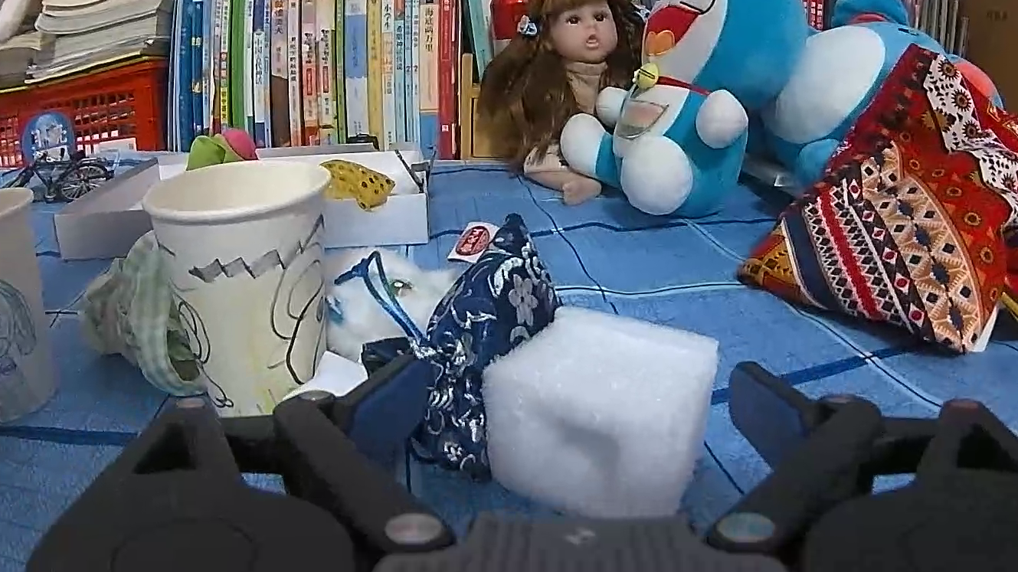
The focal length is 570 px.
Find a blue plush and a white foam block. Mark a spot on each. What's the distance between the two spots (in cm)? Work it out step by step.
Blue plush: at (727, 31), depth ≈ 40.1 cm
White foam block: at (595, 408), depth ≈ 15.2 cm
Difference across the image ≈ 22.2 cm
Depth difference = 40.1 - 15.2 = 24.9 cm
Straight-line distance = √(difference across the image² + depth difference²) = √(22.2² + 24.9²) = 33.4 cm
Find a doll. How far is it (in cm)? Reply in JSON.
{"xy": [574, 45], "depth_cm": 54.7}
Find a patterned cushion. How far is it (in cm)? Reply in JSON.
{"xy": [502, 301], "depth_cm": 19.5}
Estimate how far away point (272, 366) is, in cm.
18.1
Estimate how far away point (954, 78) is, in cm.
32.3
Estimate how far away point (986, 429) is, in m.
0.068
